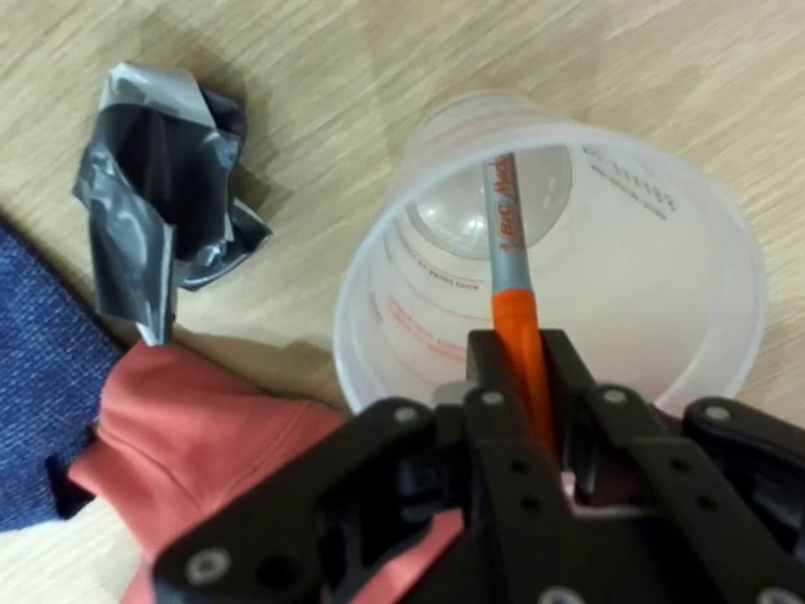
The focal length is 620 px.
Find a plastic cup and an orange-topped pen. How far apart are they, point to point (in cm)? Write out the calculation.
Plastic cup: at (643, 272), depth ≈ 18.1 cm
Orange-topped pen: at (515, 310), depth ≈ 16.2 cm
Difference in the image plane ≈ 4.3 cm
Depth difference = 18.1 - 16.2 = 1.9 cm
Total distance = sqrt(difference in the image plane^2 + depth difference^2) = sqrt(4.3^2 + 1.9^2) = 4.7 cm
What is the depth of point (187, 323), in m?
0.26
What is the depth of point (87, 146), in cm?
20.2
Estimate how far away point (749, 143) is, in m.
0.23
